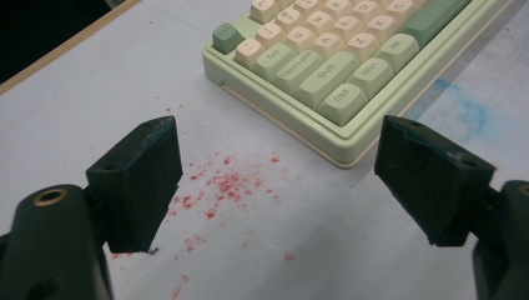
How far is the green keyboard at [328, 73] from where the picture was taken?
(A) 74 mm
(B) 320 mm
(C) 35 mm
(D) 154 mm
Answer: D
